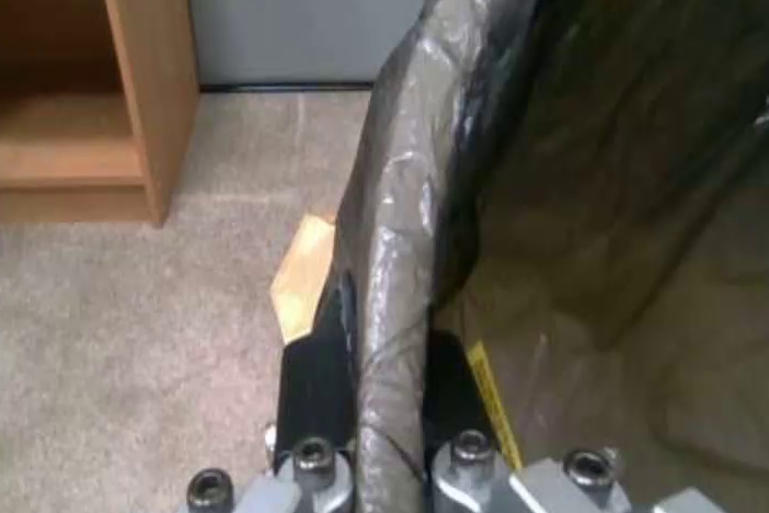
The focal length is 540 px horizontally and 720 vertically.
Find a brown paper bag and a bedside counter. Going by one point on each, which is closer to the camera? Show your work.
Brown paper bag: at (305, 268), depth ≈ 67.9 cm
Bedside counter: at (0, 72), depth ≈ 97.0 cm
Comparison: 67.9 < 97.0
Answer: brown paper bag
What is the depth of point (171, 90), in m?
0.845
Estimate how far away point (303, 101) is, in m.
1.001
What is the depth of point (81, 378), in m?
0.656
